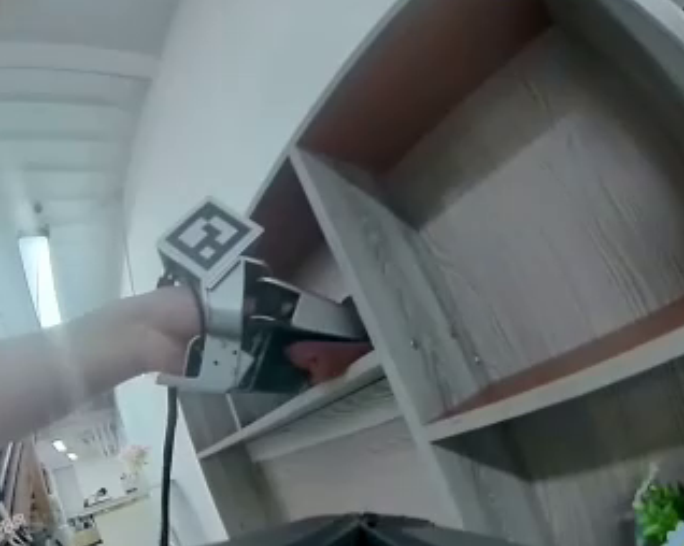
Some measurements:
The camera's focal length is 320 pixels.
**Question:** Let me check the distance from the surface at [293, 499] to the surface at [254, 360].
(A) 25cm
(B) 97cm
(C) 188cm
(D) 50cm
**Answer:** (D)

**Question:** Compute the norm of the vector from the surface at [429, 409] to the surface at [573, 185].
(A) 23cm
(B) 46cm
(C) 12cm
**Answer:** (A)

**Question:** From where this photo was taken, how far away is the surface at [573, 185]?
(A) 25cm
(B) 14cm
**Answer:** (A)

**Question:** is the surface at [125, 506] closer than 46cm to the camera
(A) No
(B) Yes
**Answer:** (A)

**Question:** Need depth of the surface at [293, 499] from the camera.
(A) 56cm
(B) 107cm
(C) 391cm
(D) 205cm
**Answer:** (A)

**Question:** Depth reading at the surface at [317, 173]?
(A) 16cm
(B) 31cm
**Answer:** (B)

**Question:** the depth at the surface at [543, 259]?
(A) 123cm
(B) 27cm
(C) 262cm
(D) 58cm
**Answer:** (B)

